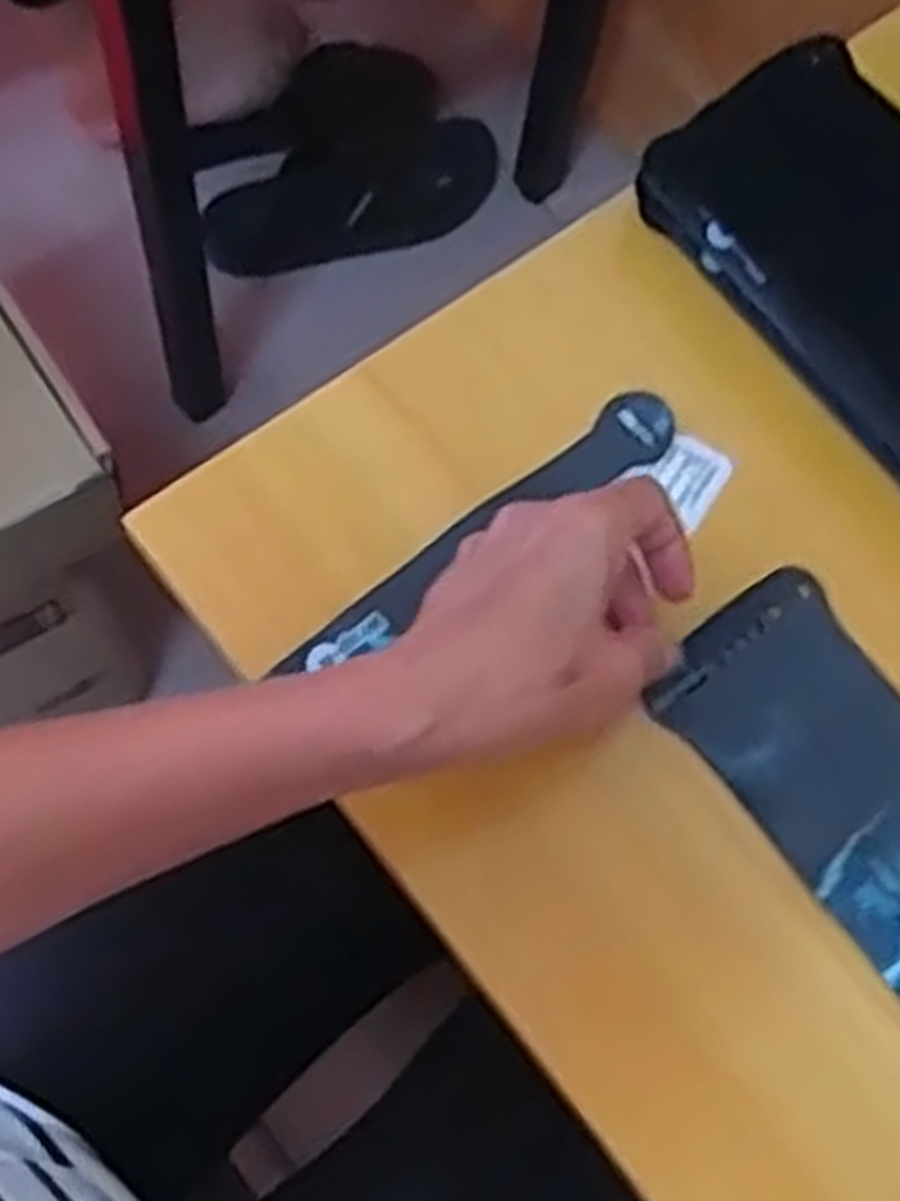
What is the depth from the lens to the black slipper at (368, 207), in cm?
111.1
